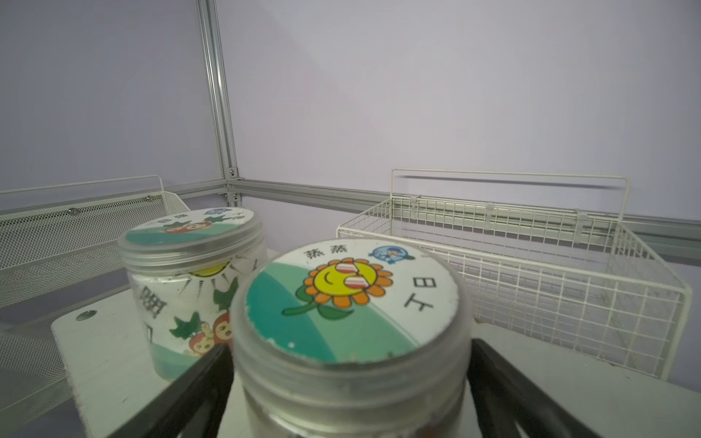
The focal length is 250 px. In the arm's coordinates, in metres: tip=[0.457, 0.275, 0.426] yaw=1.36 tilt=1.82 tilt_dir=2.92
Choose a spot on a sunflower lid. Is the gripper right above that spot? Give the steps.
Sunflower lid: pixel (349, 300)
Spot straight below the gripper: (348, 354)
Gap right in the picture ~ 0.001 m
Gap up in the picture ~ -0.008 m, ignoring height (the point only appears above the landing spot because of the viewpoint)
Picture right, in the arm's axes = (cos(yaw), sin(yaw)) = (cos(1.36), sin(1.36)) = (0.209, 0.978)
Picture up, in the arm's axes = (-sin(yaw), cos(yaw)) = (-0.978, 0.209)
Move = gap right * picture right + gap up * picture up = 0.001 * (0.209, 0.978) + (-0.008) * (-0.978, 0.209) = (0.008, -0.001) m
Goal = tip + move = (0.457, 0.275) + (0.008, -0.001) = (0.465, 0.274) m
Length of the move = sqrt(0.008**2 + (-0.001)**2) = 0.008 m
Lined up (within 0.02 m)? 0.008 < 0.02, so yes
